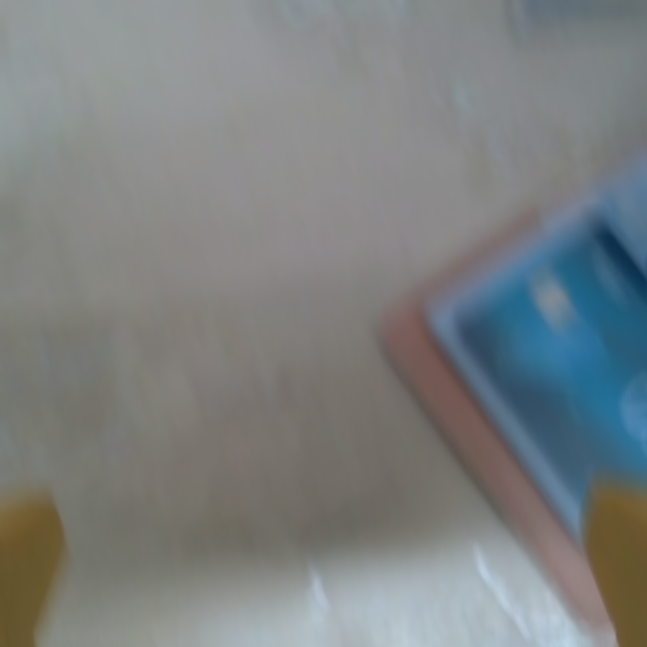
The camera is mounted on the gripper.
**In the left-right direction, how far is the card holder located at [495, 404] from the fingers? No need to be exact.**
right: 5 cm

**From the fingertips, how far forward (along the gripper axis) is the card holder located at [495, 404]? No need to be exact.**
5 cm

